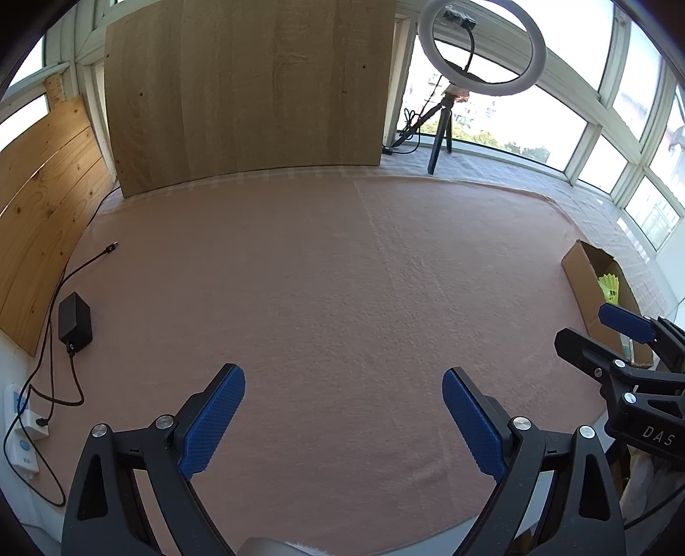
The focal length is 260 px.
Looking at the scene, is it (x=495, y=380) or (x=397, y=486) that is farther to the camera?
(x=495, y=380)

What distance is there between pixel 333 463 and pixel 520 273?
14.91 inches

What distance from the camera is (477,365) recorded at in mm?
259

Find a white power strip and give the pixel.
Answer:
[24, 456]

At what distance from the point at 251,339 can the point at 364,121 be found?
42.9cm

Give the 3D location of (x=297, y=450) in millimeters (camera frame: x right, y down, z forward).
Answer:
(-40, 137, 197)

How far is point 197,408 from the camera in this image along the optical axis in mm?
74

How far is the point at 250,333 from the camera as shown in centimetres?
25.8

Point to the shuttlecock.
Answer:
(610, 289)

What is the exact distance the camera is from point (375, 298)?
11.77 inches

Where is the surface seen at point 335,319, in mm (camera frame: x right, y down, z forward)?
(-9, 29, 279)

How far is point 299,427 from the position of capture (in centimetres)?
21.0

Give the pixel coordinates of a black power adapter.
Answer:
(75, 321)

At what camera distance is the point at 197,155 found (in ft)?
1.280

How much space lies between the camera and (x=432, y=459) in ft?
0.653

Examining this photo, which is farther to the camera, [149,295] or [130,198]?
[130,198]

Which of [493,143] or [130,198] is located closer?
[130,198]

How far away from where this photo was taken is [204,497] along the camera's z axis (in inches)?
6.10

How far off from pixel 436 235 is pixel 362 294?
0.553 feet

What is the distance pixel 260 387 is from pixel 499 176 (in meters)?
0.735
